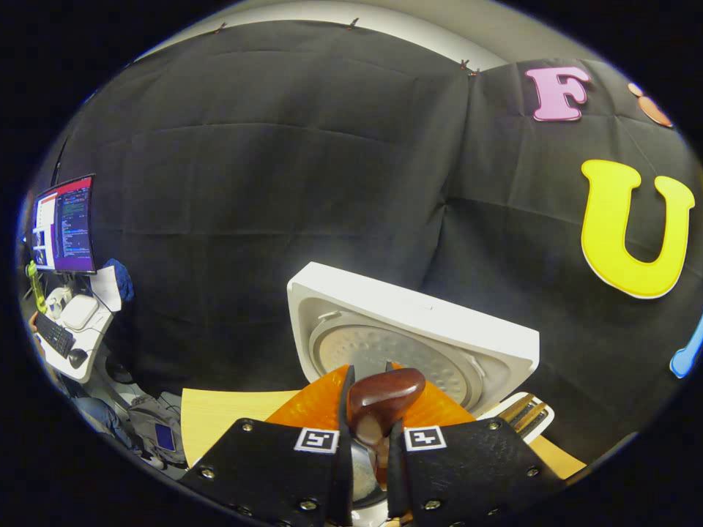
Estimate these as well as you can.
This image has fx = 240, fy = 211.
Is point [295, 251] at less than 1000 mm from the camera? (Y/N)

Y

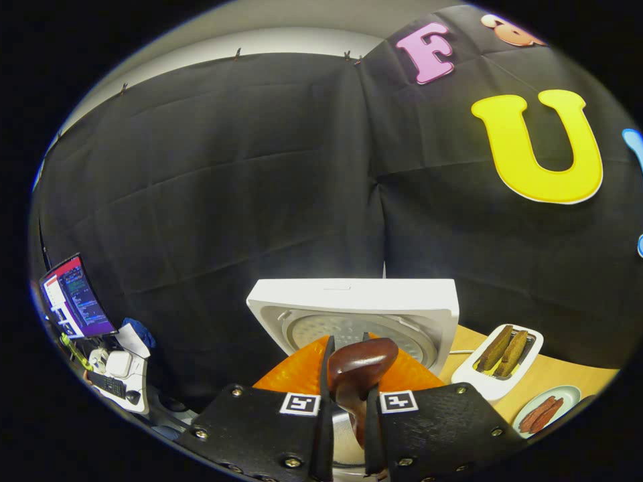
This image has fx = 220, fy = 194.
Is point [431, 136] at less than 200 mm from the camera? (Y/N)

N

